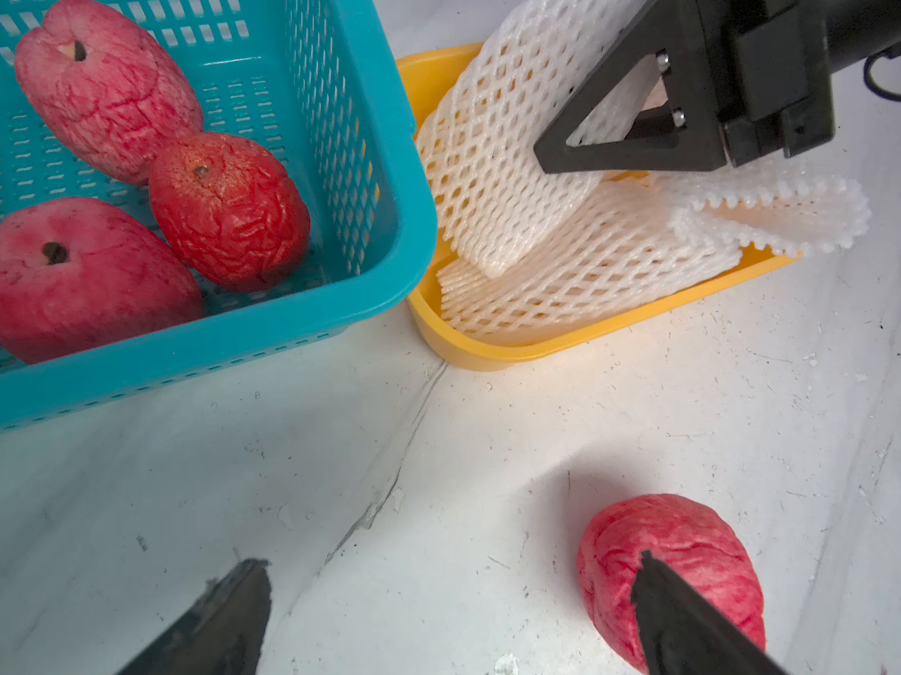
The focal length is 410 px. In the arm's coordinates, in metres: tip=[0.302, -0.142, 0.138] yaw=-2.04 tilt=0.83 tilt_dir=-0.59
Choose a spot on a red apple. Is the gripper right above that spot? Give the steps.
Red apple: pixel (78, 282)
Where the gripper would land: (430, 545)
Offset right in the picture ≈ -0.138 m
Offset up in the picture ≈ 0.091 m
Picture right, in the arm's axes = (cos(yaw), sin(yaw)) = (cos(-2.04), sin(-2.04)) = (-0.452, -0.892)
Picture up, in the arm's axes = (-sin(yaw), cos(yaw)) = (0.892, -0.452)
Move = offset right × picture right + offset up × picture up = -0.138 × (-0.452, -0.892) + 0.091 × (0.892, -0.452) = (0.144, 0.082) m
Target = tip + move = (0.302, -0.142) + (0.144, 0.082) = (0.446, -0.060) m
Length of the move = √(0.144² + 0.082²) = 0.166 m
Lined up (within 0.02 m)? 0.166 ≥ 0.02, so no
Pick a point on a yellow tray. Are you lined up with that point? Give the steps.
Yellow tray: pixel (430, 70)
Where the gripper would land: (430, 545)
Offset right in the picture ≈ -0.008 m
Offset up in the picture ≈ 0.222 m
Picture right, in the arm's axes = (cos(yaw), sin(yaw)) = (cos(-2.04), sin(-2.04)) = (-0.452, -0.892)
Picture up, in the arm's axes = (-sin(yaw), cos(yaw)) = (0.892, -0.452)
Move = offset right × picture right + offset up × picture up = -0.008 × (-0.452, -0.892) + 0.222 × (0.892, -0.452) = (0.202, -0.093) m
Target = tip + move = (0.302, -0.142) + (0.202, -0.093) = (0.504, -0.235) m
Length of the move = √(0.202² + (-0.093)²) = 0.222 m
Lined up (within 0.02 m)? 0.222 ≥ 0.02, so no
